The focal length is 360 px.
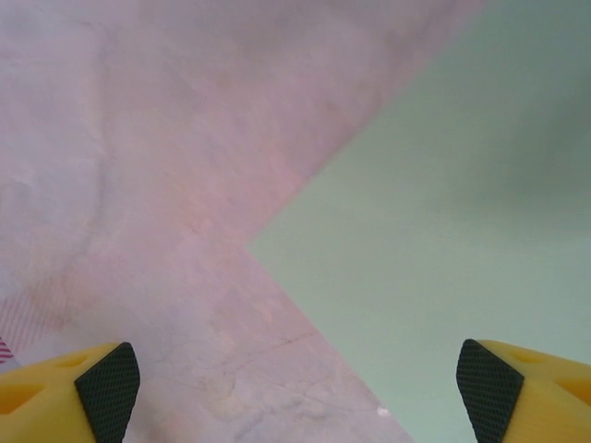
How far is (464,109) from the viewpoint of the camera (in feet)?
0.368

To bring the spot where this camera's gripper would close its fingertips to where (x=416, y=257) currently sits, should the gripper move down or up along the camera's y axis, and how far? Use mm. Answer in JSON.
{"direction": "up", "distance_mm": 21}

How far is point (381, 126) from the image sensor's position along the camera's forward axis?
127mm

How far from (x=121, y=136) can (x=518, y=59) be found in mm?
187

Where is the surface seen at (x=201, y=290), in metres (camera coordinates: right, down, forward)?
(-0.054, 0.041, 0.221)

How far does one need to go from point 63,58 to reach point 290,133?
0.480ft

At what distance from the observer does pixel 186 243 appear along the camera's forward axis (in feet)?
0.688

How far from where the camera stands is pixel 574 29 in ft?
0.304

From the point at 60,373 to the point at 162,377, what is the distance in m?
0.254

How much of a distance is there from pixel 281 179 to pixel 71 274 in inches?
9.61

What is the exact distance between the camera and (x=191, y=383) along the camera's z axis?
27.8 centimetres

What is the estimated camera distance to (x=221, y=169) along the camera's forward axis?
17.3cm

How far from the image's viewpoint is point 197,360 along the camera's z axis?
0.851 feet

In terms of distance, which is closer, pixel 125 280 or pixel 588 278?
pixel 588 278

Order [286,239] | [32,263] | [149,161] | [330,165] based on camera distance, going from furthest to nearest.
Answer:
[32,263], [149,161], [286,239], [330,165]

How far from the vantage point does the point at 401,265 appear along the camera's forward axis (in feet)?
0.477

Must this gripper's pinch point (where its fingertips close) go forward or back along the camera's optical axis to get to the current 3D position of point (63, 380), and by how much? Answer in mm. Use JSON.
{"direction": "back", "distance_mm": 23}

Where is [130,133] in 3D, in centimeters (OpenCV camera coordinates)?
(-8.7, -4.8, 19.5)

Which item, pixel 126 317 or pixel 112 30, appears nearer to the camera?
pixel 112 30

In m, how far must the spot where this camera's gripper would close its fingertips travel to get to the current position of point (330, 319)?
0.087

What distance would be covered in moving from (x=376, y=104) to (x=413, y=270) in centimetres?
6.6

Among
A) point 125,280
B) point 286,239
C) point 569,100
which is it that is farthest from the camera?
point 125,280

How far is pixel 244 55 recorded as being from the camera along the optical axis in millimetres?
142

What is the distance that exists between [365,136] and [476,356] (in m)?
0.080

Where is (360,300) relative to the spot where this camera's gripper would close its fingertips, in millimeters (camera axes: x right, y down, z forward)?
(30, 0, 70)

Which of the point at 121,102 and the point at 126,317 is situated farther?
the point at 126,317

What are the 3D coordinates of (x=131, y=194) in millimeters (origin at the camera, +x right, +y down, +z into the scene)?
(-96, -17, 217)
